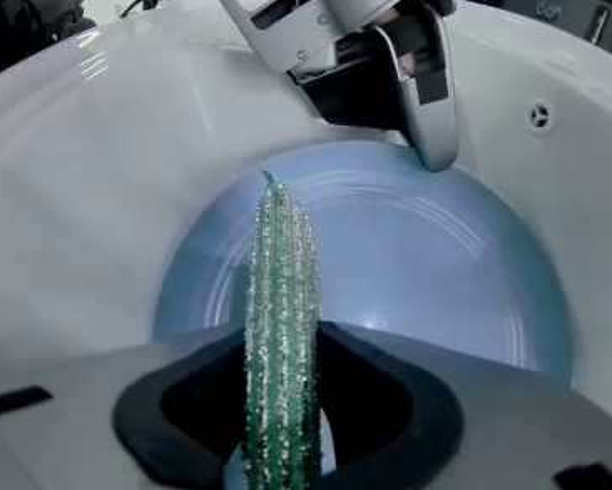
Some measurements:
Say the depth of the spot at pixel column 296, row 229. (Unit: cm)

10.0

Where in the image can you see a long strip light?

No long strip light visible

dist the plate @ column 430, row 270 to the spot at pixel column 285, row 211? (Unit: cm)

12.2

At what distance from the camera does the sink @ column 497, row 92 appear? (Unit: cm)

16.6

